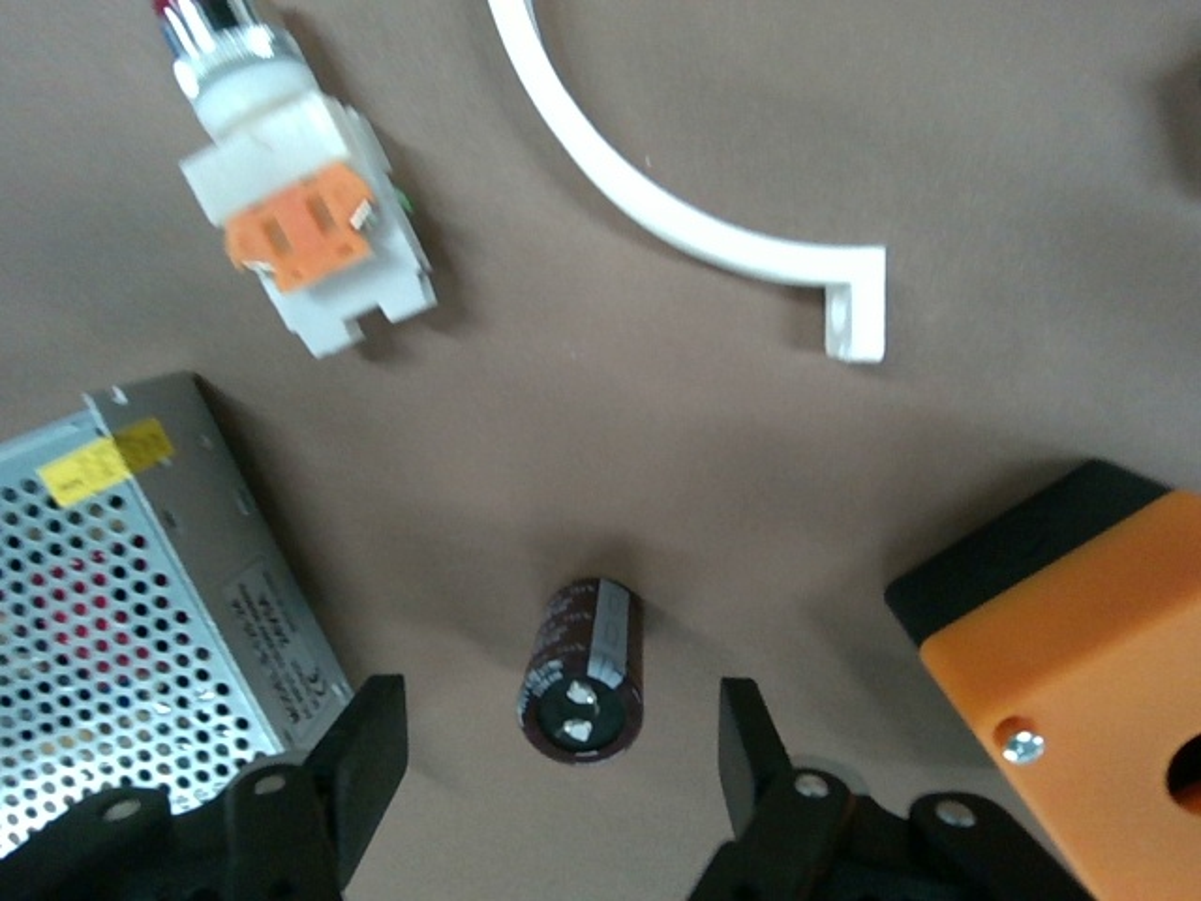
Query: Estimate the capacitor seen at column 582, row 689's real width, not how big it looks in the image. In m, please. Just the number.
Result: 0.026
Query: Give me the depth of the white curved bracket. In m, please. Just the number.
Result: 0.159
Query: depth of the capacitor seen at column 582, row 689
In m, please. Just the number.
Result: 0.163
